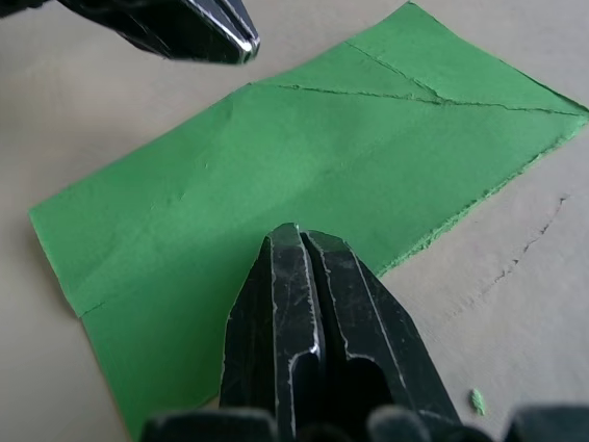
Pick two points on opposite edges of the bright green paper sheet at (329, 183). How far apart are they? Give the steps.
Actual size ≈ 14.9 cm
Opposite edges: (84, 324), (521, 74)
Size in the image = sqrt((521 - 84)^2 + (324 - 74)^2) = 503 px
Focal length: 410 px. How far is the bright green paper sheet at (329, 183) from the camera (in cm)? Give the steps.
Distance = focal length * actual size / size in the image = 410 * 14.9 / 503 = 12.1 cm
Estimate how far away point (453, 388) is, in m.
0.083
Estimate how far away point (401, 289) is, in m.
0.097
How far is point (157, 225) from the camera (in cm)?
11.3
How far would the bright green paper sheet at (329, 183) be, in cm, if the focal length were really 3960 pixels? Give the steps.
Distance = focal length * actual size / size in the image = 3960 * 14.9 / 503 = 117.3 cm
